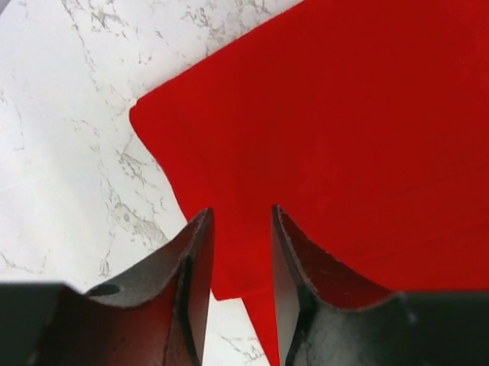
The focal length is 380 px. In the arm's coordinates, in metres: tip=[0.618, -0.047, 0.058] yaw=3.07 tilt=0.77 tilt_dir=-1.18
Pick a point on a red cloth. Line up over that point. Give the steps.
Red cloth: at (382, 112)
Spot straight below the gripper: (268, 194)
Offset right in the picture: about 0.047 m
Offset up in the picture: about 0.039 m
Picture right, in the arm's axes = (cos(yaw), sin(yaw)) = (cos(3.07), sin(3.07)) = (-0.997, 0.072)
Picture up, in the arm's axes = (-sin(yaw), cos(yaw)) = (-0.072, -0.997)
Move = offset right * picture right + offset up * picture up = 0.047 * (-0.997, 0.072) + 0.039 * (-0.072, -0.997) = (-0.050, -0.035) m
Goal = tip + move = (0.618, -0.047) + (-0.050, -0.035) = (0.568, -0.082) m
Distance to move = sqrt((-0.050)^2 + (-0.035)^2) = 0.061 m
Lined up before moving (within 0.02 m)? 0.061 >= 0.02, so no
